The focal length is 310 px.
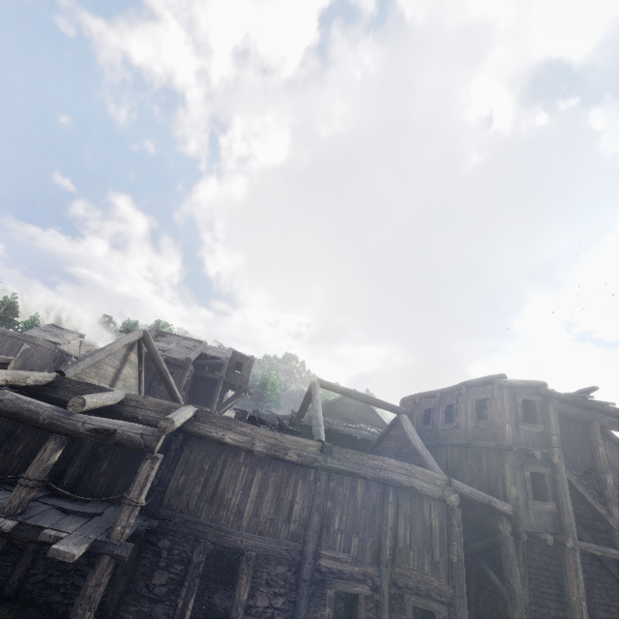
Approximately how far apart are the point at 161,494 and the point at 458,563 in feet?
31.1

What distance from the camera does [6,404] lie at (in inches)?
293

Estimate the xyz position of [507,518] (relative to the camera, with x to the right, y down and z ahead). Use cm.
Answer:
(696, 737, 1090)

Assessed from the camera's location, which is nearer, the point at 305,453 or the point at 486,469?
the point at 305,453

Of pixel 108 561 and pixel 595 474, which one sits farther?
pixel 595 474

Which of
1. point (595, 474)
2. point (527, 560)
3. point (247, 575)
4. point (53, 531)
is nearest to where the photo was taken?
point (53, 531)

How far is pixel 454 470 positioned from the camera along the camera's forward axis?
48.1 feet

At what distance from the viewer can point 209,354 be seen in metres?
26.5

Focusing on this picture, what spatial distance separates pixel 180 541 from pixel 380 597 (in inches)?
238

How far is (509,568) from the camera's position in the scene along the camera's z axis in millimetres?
10117

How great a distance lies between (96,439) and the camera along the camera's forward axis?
7.60 meters

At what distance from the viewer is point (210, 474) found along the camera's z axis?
9609 mm

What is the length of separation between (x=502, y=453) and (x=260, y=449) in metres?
9.68

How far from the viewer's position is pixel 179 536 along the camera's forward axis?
28.9 feet

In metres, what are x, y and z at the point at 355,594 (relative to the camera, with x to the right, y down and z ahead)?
(1.37, 8.51, 9.24)

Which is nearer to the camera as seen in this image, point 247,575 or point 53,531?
point 53,531

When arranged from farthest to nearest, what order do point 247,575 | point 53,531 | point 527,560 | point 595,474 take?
point 595,474
point 527,560
point 247,575
point 53,531

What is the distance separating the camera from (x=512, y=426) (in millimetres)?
12828

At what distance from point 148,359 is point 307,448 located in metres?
17.5

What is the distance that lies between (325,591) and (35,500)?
322 inches

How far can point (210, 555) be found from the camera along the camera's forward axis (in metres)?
13.1

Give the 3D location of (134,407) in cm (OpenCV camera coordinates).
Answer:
(-561, 315, 995)

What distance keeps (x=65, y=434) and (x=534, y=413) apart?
16760 mm
